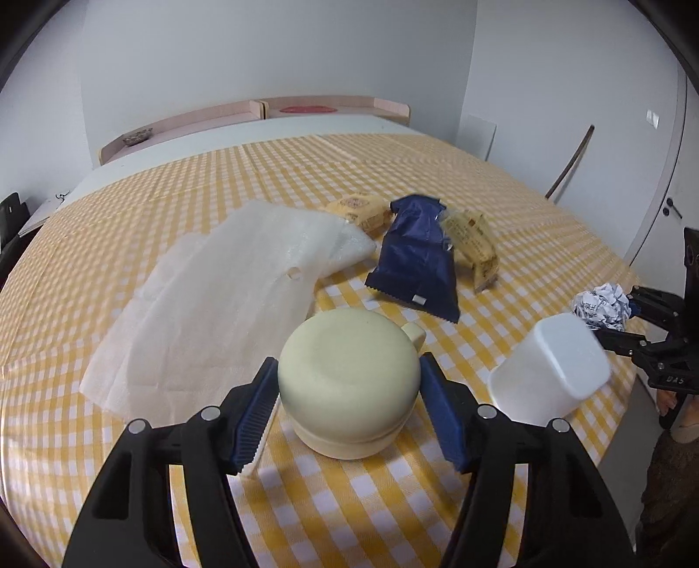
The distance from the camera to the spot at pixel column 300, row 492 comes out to 4 inches.
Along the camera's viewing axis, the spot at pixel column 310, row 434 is 4 inches out.
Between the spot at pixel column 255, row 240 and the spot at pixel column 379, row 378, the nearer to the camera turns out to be the spot at pixel column 379, row 378.
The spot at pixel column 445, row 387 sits 3 inches from the camera.
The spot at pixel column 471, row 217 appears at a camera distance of 8 inches.
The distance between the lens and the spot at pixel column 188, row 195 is 13 inches.
